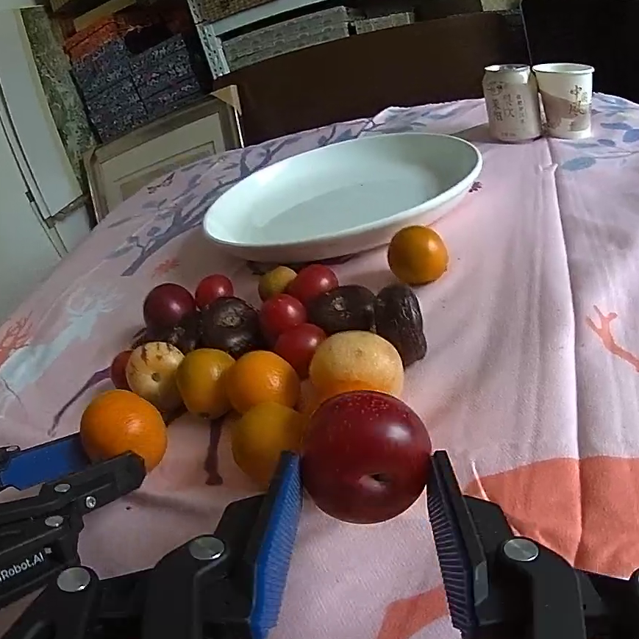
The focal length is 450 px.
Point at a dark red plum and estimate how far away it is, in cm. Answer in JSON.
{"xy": [366, 454], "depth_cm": 11.3}
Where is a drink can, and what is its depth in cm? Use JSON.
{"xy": [508, 103], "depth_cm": 43.5}
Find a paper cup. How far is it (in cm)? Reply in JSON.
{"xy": [565, 97], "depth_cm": 40.8}
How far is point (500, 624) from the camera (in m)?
0.06
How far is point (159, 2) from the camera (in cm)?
126.8
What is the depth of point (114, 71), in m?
1.22
